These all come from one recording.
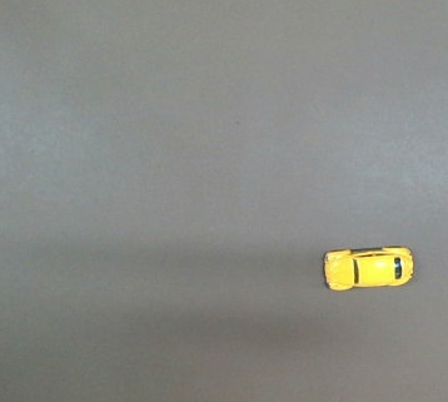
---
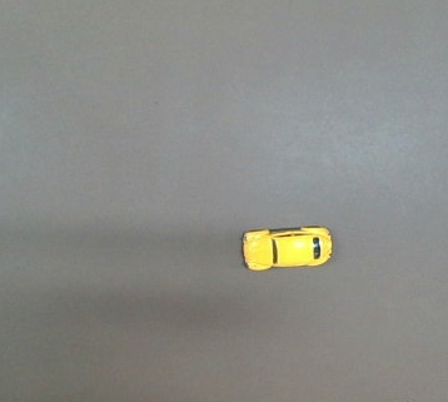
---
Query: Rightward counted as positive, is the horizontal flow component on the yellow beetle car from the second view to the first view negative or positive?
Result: Positive
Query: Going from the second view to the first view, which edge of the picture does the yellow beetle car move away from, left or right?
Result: Left
